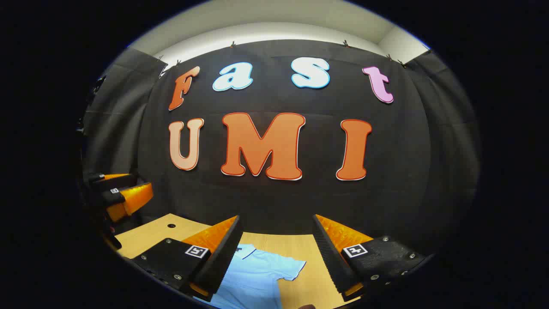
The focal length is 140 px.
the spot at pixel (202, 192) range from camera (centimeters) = 60.6
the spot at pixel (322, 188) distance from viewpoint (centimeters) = 55.4
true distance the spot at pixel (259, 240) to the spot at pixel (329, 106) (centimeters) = 76.6
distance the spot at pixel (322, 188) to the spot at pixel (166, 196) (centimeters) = 85.9
